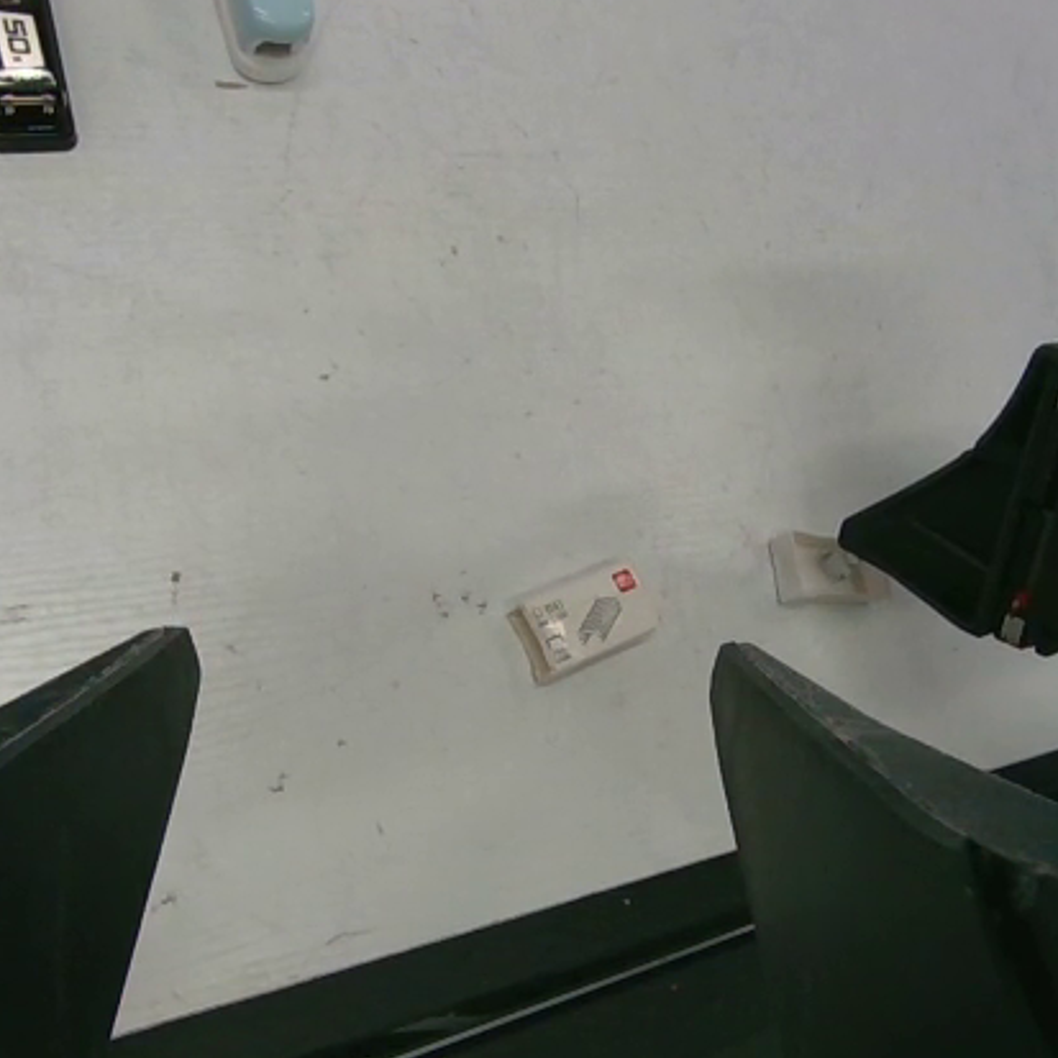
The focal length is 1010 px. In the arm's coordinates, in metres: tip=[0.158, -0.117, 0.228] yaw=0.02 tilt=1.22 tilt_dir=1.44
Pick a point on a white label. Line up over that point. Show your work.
White label: at (14, 26)
Spot straight below the gripper: (246, 771)
Gap right in the image ≈ -0.105 m
Gap up in the image ≈ 0.246 m
Image right, in the arm's axes = (cos(yaw), sin(yaw)) = (cos(0.02), sin(0.02)) = (1.000, 0.020)
Image up, in the arm's axes = (-sin(yaw), cos(yaw)) = (-0.020, 1.000)
Move = gap right × image right + gap up × image up = -0.105 × (1.000, 0.020) + 0.246 × (-0.020, 1.000) = (-0.110, 0.244) m
New position = tip + move = (0.158, -0.117) + (-0.110, 0.244) = (0.048, 0.127) m
Distance to move = √((-0.110)² + 0.244²) = 0.268 m
Lined up before moving (within 0.02 m)? 0.268 ≥ 0.02, so no
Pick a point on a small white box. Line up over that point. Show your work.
Small white box: at (600, 610)
Spot straight below the gripper: (246, 771)
Gap right in the image ≈ 0.126 m
Gap up in the image ≈ 0.063 m
Image right, in the arm's axes = (cos(yaw), sin(yaw)) = (cos(0.02), sin(0.02)) = (1.000, 0.020)
Image up, in the arm's axes = (-sin(yaw), cos(yaw)) = (-0.020, 1.000)
Move = gap right × image right + gap up × image up = 0.126 × (1.000, 0.020) + 0.063 × (-0.020, 1.000) = (0.125, 0.066) m
New position = tip + move = (0.158, -0.117) + (0.125, 0.066) = (0.283, -0.051) m
Distance to move = √(0.125² + 0.066²) = 0.141 m
Lined up before moving (within 0.02 m)? 0.141 ≥ 0.02, so no
